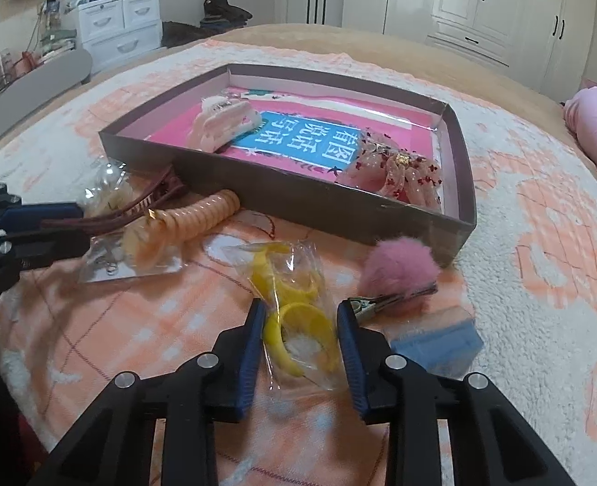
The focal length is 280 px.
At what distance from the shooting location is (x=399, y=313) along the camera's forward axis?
0.437 ft

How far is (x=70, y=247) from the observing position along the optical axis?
10.8cm

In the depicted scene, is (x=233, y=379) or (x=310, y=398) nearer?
(x=233, y=379)

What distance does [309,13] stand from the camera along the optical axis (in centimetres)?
238.0

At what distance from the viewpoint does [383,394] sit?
67mm

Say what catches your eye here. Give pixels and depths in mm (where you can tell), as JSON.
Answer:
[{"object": "speckled pink hairpieces", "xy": [399, 172], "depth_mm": 172}, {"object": "pink pom-pom clip", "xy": [399, 268], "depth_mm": 121}, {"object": "blanket", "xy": [554, 222]}, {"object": "peach spiral hair tie", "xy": [195, 222]}]

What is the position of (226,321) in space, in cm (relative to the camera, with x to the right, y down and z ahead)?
(-3.4, 3.7, 12.7)

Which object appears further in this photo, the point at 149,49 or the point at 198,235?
the point at 149,49

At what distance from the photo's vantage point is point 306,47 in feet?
1.99

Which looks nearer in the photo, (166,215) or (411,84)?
(166,215)

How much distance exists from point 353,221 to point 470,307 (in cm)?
8.5

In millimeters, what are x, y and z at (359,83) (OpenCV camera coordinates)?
(73, -193, 293)

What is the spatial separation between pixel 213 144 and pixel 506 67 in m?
2.72

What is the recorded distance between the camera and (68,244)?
0.11 meters

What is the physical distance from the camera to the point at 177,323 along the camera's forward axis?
0.404ft

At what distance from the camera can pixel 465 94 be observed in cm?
45.5

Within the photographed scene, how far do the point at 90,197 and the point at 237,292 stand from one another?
0.12 meters

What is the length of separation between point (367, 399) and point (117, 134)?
0.28 m
